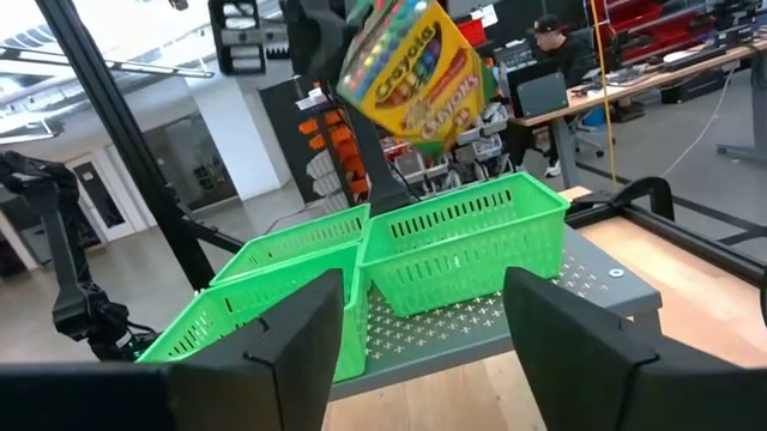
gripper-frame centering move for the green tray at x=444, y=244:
right 3.0cm / down 5.7cm
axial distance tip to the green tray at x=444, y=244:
14.9cm
